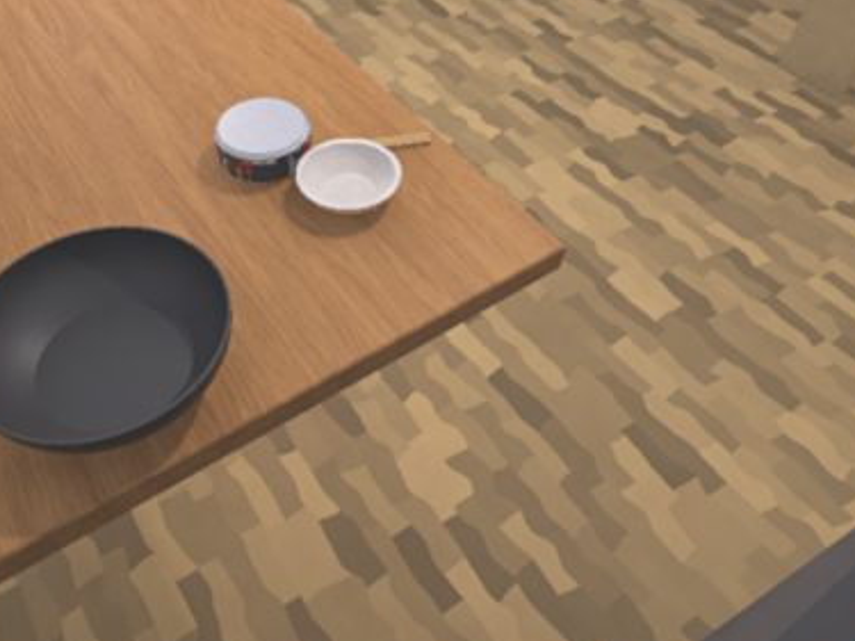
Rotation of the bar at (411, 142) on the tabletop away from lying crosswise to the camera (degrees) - 13°
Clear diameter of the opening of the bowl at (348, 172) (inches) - 3 inches
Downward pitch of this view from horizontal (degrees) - 53°
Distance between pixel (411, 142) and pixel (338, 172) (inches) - 3 inches
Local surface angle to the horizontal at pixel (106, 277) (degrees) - 44°
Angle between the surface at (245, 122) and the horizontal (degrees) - 0°
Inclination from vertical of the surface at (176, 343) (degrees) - 90°
